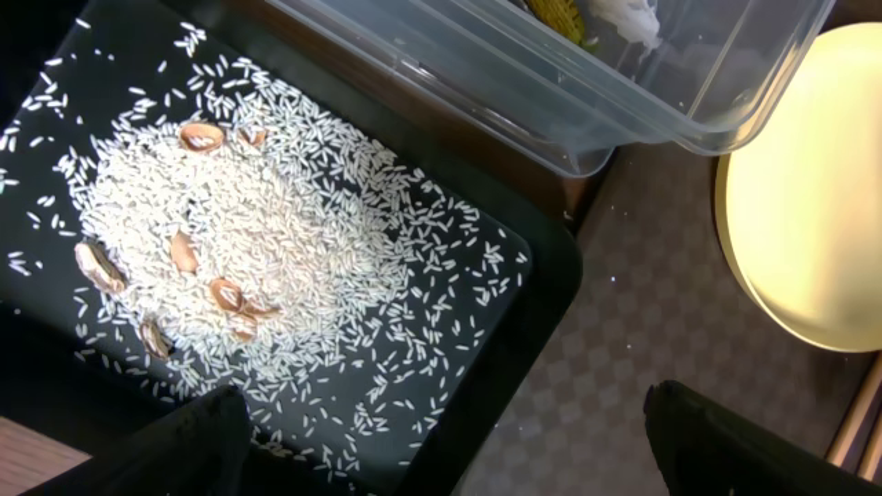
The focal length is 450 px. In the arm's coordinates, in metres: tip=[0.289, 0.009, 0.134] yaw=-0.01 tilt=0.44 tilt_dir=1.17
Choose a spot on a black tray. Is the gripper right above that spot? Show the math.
Black tray: pixel (525, 328)
Where the gripper would land: (394, 299)
Error right in the image ≈ 0.067 m
Error up in the image ≈ -0.014 m
Image right, in the arm's axes = (cos(yaw), sin(yaw)) = (cos(-0.01), sin(-0.01)) = (1.000, -0.010)
Image up, in the arm's axes = (-sin(yaw), cos(yaw)) = (0.010, 1.000)
Move = error right * image right + error up * image up = 0.067 * (1.000, -0.010) + (-0.014) * (0.010, 1.000) = (0.067, -0.015) m
Goal = tip + move = (0.289, 0.009) + (0.067, -0.015) = (0.356, -0.006) m
Distance to move = sqrt(0.067^2 + (-0.015)^2) = 0.069 m
Lined up (within 0.02 m)? 0.069 >= 0.02, so no
